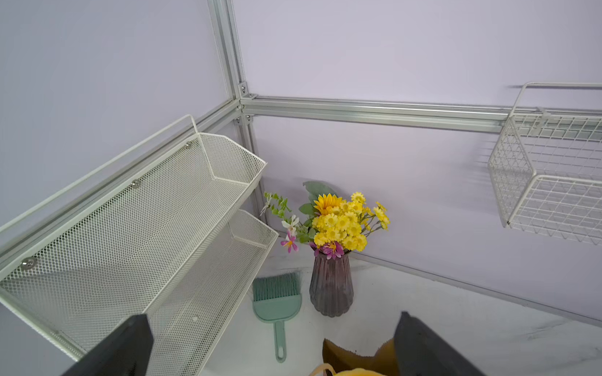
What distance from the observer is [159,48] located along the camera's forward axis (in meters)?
0.384

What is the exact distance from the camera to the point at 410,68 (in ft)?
1.409

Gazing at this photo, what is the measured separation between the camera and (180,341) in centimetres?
42.5

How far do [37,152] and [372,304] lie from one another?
650 mm

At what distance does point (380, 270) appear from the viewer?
26.10 inches

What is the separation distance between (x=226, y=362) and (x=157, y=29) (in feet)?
1.990

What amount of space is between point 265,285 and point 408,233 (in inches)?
15.02

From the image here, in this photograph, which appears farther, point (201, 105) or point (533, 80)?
point (201, 105)

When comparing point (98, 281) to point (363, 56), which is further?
point (363, 56)

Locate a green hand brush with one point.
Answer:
(277, 302)

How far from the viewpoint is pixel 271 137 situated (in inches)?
24.52

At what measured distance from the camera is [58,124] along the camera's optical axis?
0.276 meters

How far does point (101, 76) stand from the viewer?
313mm

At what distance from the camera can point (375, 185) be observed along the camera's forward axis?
58.1 centimetres

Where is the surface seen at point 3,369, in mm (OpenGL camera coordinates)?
(-351, -201, -257)

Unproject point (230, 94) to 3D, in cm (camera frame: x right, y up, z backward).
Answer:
(-16.4, 20.0, -55.6)

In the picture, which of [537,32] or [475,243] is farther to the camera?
[475,243]

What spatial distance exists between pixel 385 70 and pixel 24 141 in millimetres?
515

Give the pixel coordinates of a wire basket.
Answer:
(562,177)
